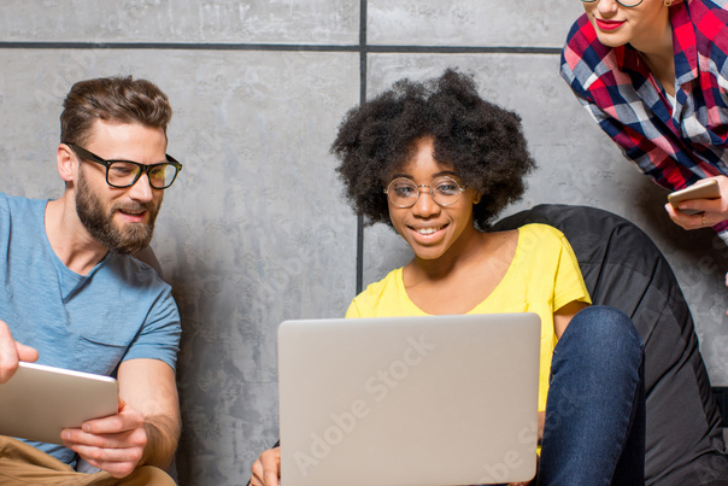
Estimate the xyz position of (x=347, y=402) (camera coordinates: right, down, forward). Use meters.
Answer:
(-0.02, 0.22, 1.07)

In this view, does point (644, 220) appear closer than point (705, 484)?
No

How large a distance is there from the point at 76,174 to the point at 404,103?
72 centimetres

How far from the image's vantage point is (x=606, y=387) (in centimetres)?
121

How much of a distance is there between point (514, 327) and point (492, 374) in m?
0.08

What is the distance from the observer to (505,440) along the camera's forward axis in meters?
1.10

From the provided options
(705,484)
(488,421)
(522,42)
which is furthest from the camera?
(522,42)

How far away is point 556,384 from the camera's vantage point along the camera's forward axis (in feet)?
4.14

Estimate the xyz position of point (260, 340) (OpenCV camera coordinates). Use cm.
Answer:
(-29, 28, 218)

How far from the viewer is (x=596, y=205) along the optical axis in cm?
211

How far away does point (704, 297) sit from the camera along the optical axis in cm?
209

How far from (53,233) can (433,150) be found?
2.75ft

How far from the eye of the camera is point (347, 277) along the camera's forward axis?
7.11 ft

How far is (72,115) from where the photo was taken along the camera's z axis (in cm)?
163

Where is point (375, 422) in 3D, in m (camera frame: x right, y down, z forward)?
(0.02, 0.26, 1.07)

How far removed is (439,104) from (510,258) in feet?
1.25

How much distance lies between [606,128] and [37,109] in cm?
154

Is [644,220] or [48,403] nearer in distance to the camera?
[48,403]

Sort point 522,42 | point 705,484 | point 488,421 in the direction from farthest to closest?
1. point 522,42
2. point 705,484
3. point 488,421

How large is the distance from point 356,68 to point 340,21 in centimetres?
14

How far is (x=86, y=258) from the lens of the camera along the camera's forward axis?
1684 millimetres

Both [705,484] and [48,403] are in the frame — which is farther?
[705,484]

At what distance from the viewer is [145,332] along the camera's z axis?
1.68 meters
